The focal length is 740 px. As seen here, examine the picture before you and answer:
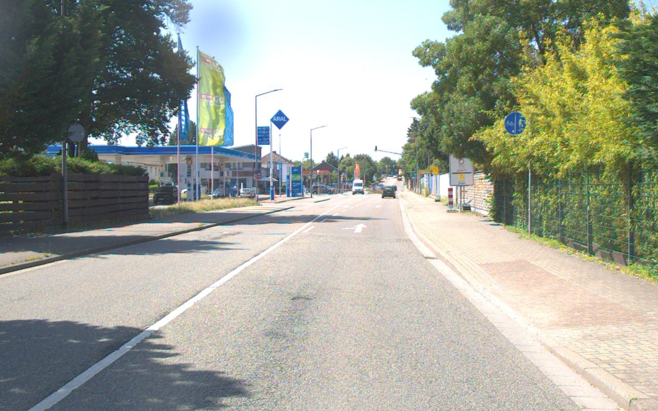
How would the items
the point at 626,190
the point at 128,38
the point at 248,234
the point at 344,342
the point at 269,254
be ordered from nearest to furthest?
the point at 344,342
the point at 626,190
the point at 269,254
the point at 248,234
the point at 128,38

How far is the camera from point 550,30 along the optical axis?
25.0m

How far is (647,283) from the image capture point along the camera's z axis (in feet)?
33.9

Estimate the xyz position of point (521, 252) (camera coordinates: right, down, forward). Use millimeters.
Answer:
(3990, 937, 15182)

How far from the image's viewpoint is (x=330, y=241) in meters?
20.5

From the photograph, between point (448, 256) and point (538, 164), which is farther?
point (538, 164)

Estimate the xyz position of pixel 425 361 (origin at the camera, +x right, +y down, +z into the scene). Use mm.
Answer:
(859, 1322, 6582)

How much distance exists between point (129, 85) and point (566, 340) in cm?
2869

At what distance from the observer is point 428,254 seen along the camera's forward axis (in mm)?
16898

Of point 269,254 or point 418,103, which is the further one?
point 418,103

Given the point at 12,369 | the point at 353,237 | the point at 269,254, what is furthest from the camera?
the point at 353,237

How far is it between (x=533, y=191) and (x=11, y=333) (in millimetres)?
16222

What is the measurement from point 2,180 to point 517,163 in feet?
51.9

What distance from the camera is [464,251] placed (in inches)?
631

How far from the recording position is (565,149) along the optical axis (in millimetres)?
16201

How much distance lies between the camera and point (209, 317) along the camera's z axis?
29.0ft

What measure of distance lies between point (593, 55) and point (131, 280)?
1102 centimetres

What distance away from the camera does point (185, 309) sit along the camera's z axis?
9.41 meters

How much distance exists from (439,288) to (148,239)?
484 inches

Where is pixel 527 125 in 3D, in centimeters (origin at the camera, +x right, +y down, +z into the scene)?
(526, -202, 1934)

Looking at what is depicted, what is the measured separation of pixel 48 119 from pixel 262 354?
47.8 feet

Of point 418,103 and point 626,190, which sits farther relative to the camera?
point 418,103

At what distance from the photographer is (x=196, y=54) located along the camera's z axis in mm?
47556
